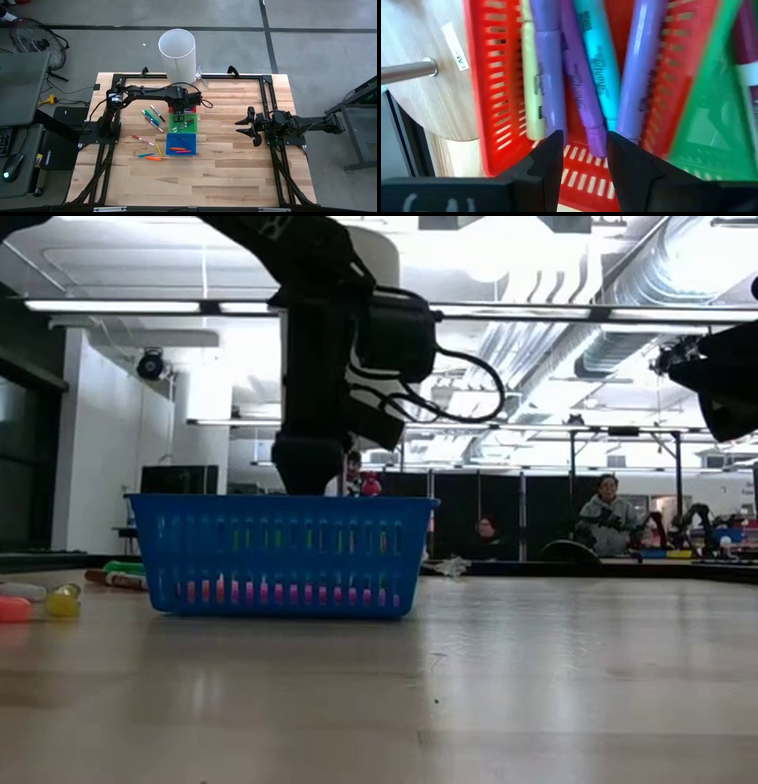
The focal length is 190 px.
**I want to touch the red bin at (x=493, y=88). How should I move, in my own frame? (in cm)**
Left by 6.2cm, up by 2.4cm and forward by 2.8cm

